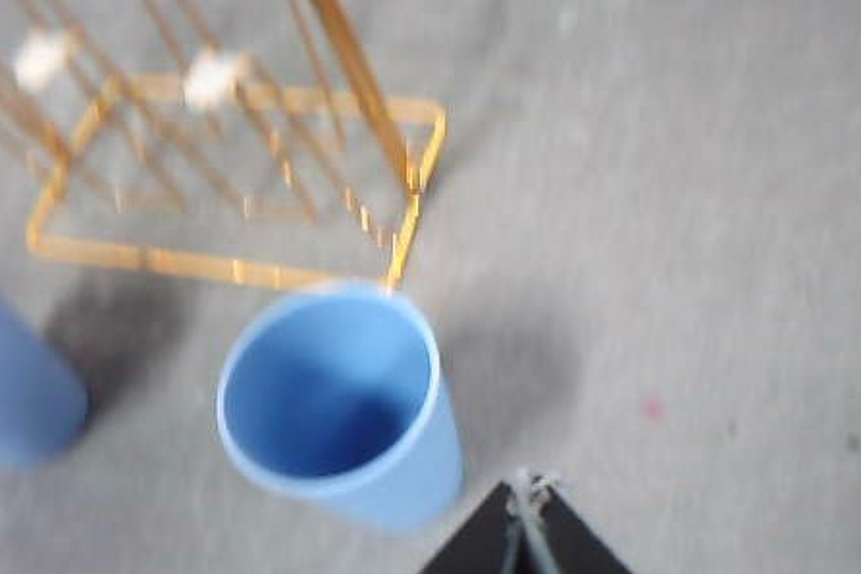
How much space is there between your fingertips and the light blue cup at (334, 405)? I need it in millimetres.
=> approximately 282 mm
